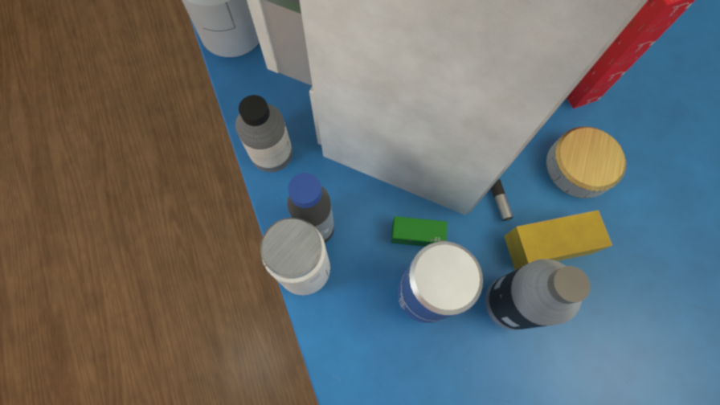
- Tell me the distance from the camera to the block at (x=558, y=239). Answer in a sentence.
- It's about 19.1 inches away.
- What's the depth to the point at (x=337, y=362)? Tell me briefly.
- Roughly 18.9 inches.
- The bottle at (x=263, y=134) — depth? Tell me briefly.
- 18.6 inches or so.
